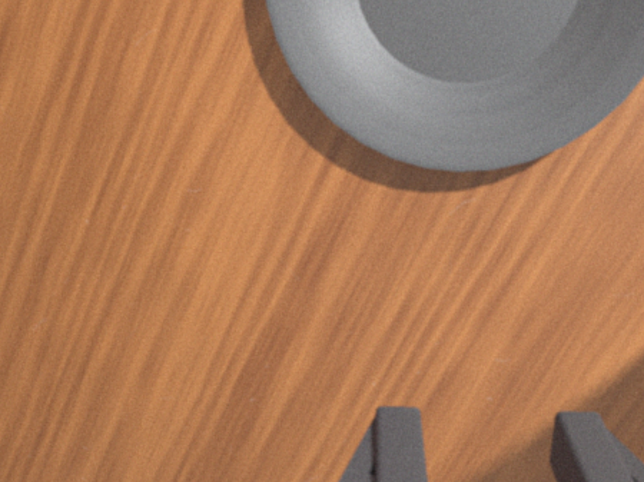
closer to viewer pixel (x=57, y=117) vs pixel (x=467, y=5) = pixel (x=467, y=5)
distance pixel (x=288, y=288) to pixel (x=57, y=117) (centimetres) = 17.4
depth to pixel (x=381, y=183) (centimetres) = 38.1
